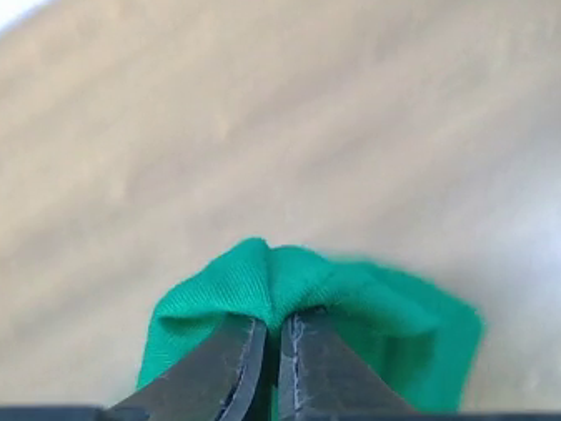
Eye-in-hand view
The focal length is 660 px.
**Can you estimate how far pixel (511, 17) is from pixel (223, 235)? (in cm) Tell me briefly.**
Approximately 27.2 cm.

**Can you estimate how far pixel (69, 82) is from pixel (52, 104)? (in cm) Tell me briefly.**
Approximately 2.6 cm.

**Can you estimate how far pixel (198, 79) is from pixel (295, 197)? (in cm) Tell me briefly.**
Approximately 14.3 cm.

**Camera distance of pixel (223, 235)? (in cm) Tell me briefly.**
Depth: 52.3 cm.

**Is it the case that pixel (52, 104) lies farther from the camera than pixel (511, 17)? (Y/N)**
Y

**How far does pixel (295, 197) lie from the point of view of this shot? (in cm) Answer in a sentence.**
The camera is 50.7 cm from pixel (295, 197).

**What's the distance from my viewpoint to pixel (253, 217)? (in cm) Tell me briefly.**
51.7 cm from the camera.

